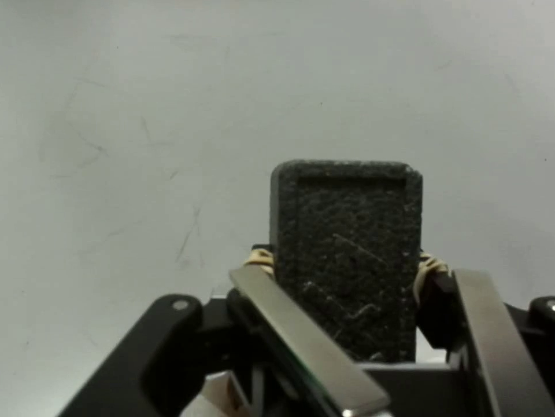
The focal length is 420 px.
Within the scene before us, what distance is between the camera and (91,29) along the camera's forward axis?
0.223m

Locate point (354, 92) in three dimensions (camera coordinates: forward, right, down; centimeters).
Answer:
(25.8, 4.6, -6.9)

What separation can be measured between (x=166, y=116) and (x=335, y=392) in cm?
19.4

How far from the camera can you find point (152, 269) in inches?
9.27

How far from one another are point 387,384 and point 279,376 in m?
0.024

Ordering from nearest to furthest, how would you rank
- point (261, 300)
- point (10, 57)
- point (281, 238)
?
1. point (261, 300)
2. point (281, 238)
3. point (10, 57)

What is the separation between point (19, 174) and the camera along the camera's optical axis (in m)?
0.219

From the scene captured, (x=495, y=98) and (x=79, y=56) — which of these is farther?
(x=495, y=98)

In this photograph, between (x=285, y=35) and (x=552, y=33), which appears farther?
(x=552, y=33)

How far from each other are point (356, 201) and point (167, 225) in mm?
129

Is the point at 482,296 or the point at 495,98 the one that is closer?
the point at 482,296

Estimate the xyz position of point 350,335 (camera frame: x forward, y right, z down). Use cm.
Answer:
(14.0, 2.4, 4.1)

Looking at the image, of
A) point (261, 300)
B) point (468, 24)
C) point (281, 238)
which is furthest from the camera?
point (468, 24)

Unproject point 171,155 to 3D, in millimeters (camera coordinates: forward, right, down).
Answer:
(235, -59, -30)

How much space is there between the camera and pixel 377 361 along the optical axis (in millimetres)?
139

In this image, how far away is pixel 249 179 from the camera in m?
0.246

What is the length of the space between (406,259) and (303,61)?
150 mm

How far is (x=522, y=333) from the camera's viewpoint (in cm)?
10.9

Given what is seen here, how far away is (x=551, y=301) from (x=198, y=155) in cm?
17.7

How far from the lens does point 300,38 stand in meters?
0.248

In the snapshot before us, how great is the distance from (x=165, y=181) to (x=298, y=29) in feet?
0.383

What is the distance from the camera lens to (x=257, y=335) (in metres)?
0.103

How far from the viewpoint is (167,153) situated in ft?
0.769
